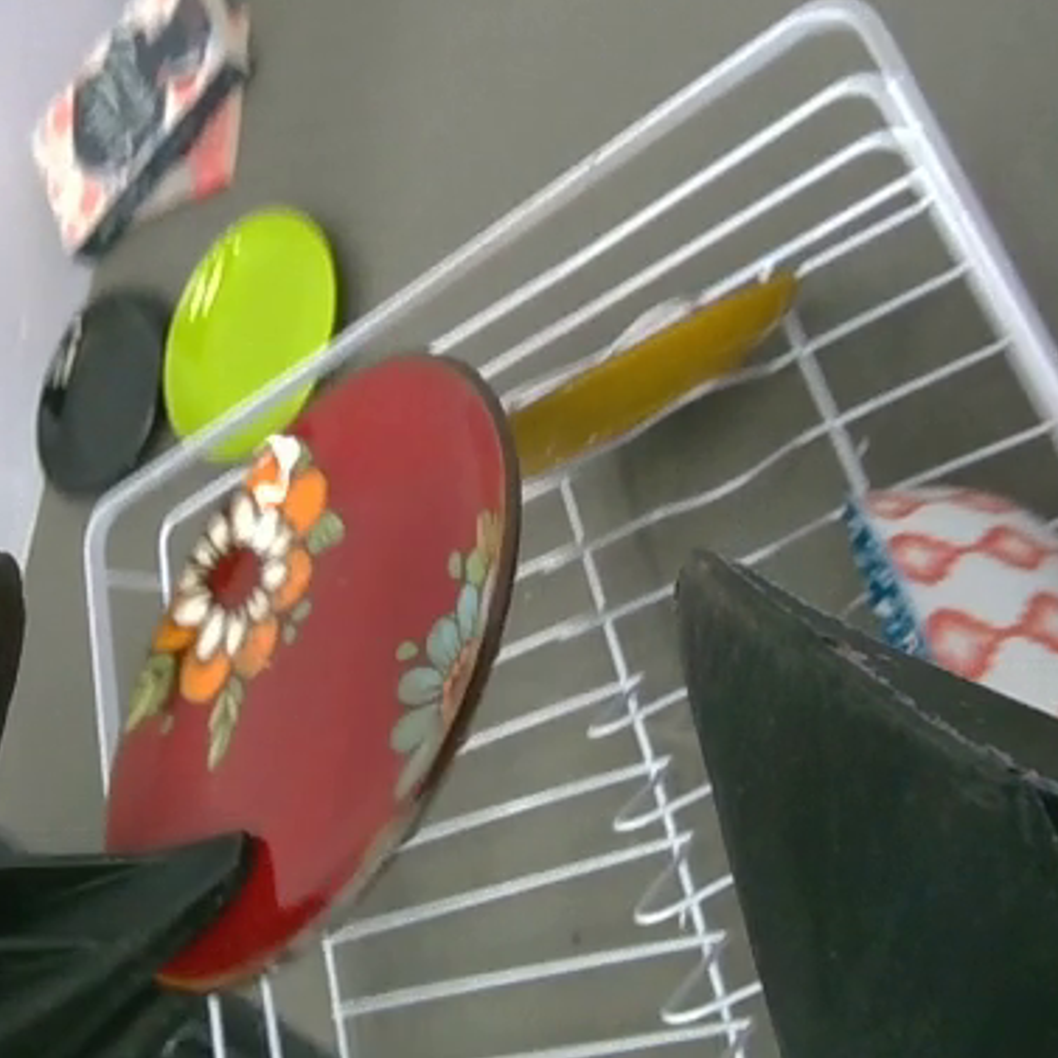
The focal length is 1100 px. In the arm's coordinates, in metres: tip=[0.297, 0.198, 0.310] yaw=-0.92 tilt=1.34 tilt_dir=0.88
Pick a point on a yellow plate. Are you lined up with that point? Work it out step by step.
Yellow plate: pixel (655, 369)
Spot straight below the gripper: (991, 734)
Offset right in the image ≈ -0.045 m
Offset up in the image ≈ 0.104 m
Image right, in the arm's axes = (cos(yaw), sin(yaw)) = (cos(-0.92), sin(-0.92)) = (0.606, -0.796)
Image up, in the arm's axes = (-sin(yaw), cos(yaw)) = (0.796, 0.606)
Move = offset right × image right + offset up × image up = -0.045 × (0.606, -0.796) + 0.104 × (0.796, 0.606) = (0.056, 0.099) m
Goal = tip + move = (0.297, 0.198) + (0.056, 0.099) = (0.353, 0.297) m
Length of the move = √(0.056² + 0.099²) = 0.114 m
Lined up (within 0.02 m)? 0.114 ≥ 0.02, so no
